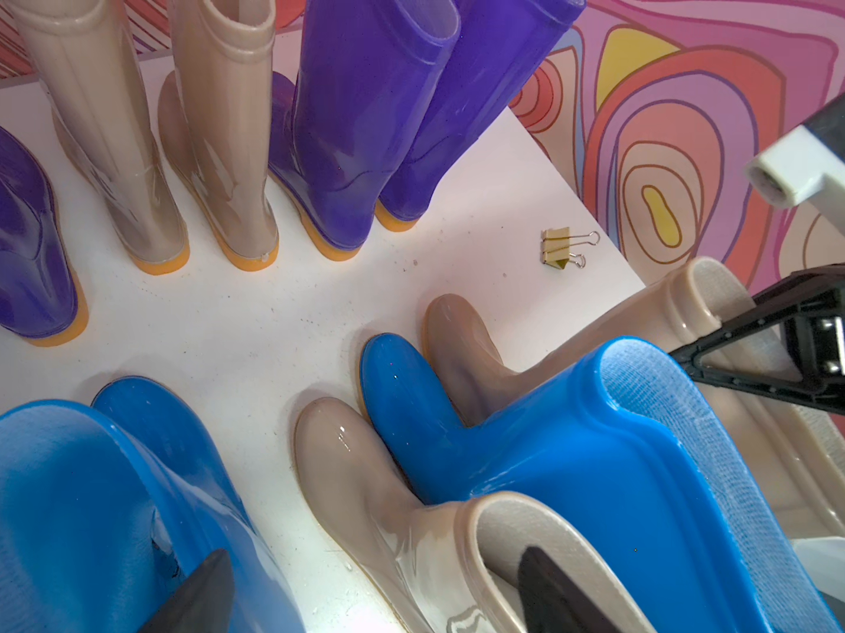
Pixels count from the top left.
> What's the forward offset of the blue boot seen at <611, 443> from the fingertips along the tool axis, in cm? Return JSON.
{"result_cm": 8.5}
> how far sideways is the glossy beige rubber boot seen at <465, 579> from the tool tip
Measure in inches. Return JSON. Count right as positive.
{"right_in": 1.3}
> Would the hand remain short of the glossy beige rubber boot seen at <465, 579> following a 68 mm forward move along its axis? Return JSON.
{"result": false}
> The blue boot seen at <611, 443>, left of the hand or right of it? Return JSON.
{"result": "right"}
